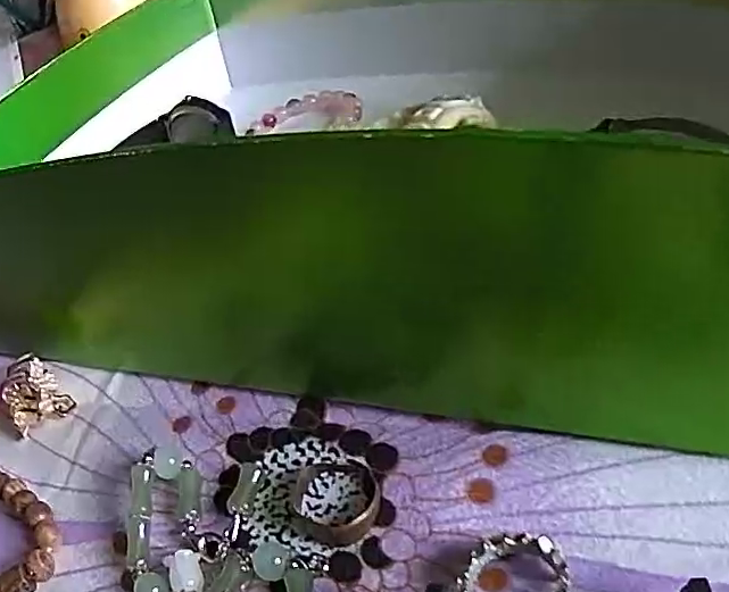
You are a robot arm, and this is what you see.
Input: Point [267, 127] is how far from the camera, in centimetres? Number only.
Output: 31.8
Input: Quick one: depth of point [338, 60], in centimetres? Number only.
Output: 34.4
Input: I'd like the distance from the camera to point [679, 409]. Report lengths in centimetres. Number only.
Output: 12.8
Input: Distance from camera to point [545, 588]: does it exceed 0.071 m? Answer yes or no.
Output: Yes
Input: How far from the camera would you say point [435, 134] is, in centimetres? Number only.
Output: 11.2
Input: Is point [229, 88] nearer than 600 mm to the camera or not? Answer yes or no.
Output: Yes
